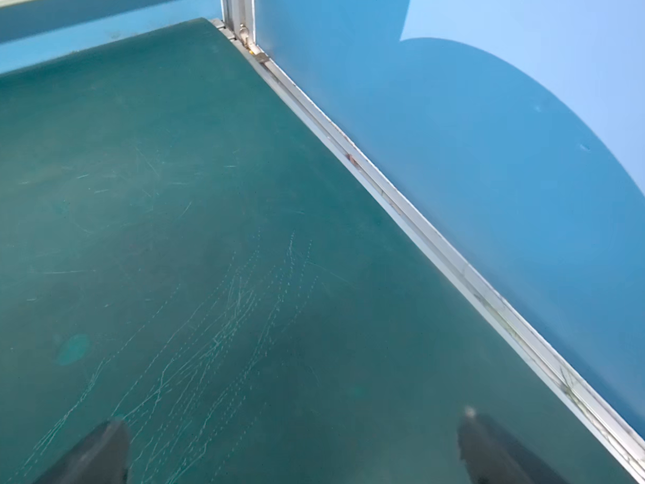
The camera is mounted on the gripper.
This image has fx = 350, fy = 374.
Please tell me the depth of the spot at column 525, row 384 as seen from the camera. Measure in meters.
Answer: Maybe 0.239 m.
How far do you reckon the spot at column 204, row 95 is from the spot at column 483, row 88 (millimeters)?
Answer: Estimated: 255 mm.
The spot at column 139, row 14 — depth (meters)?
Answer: Approximately 0.391 m.
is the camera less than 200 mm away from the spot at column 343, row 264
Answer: nope
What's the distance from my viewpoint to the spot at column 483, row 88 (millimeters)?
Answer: The depth is 257 mm.
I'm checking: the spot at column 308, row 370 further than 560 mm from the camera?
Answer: nope
